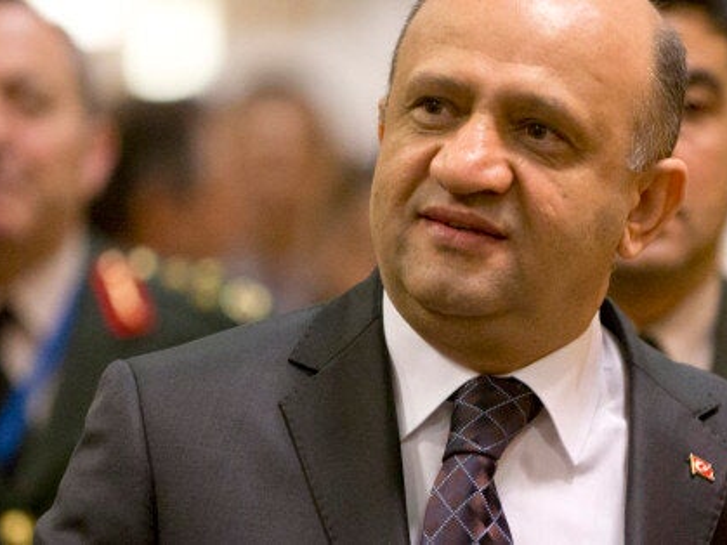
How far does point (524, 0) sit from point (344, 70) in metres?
8.44

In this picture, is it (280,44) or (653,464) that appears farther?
(280,44)

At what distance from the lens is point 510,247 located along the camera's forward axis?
3.45 metres

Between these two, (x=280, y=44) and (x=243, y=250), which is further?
(x=280, y=44)

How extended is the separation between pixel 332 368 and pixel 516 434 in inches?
9.8

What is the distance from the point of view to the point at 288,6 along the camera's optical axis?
478 inches

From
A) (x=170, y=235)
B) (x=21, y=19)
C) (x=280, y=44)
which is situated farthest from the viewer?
(x=280, y=44)

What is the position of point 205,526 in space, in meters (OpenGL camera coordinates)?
(-0.18, -0.30, -3.33)

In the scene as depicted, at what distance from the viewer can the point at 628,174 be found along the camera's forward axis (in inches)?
145

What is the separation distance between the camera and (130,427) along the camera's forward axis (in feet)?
11.0

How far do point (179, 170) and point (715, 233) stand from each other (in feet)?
10.4

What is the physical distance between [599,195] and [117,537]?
0.79 m

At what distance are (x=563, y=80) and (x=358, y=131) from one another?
24.6 ft

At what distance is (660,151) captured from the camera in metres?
3.80

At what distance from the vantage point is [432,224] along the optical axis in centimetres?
342

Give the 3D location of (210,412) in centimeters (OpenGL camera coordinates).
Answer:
(-18, -17, -345)

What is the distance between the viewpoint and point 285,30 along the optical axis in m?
12.1

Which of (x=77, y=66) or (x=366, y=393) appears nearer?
(x=366, y=393)

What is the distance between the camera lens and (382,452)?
3.45 metres

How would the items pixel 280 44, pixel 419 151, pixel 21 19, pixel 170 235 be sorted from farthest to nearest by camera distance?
1. pixel 280 44
2. pixel 170 235
3. pixel 21 19
4. pixel 419 151

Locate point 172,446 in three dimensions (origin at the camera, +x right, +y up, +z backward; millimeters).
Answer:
(-225, -206, -3367)

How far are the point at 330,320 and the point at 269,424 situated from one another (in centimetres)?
26

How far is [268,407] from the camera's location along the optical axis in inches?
137
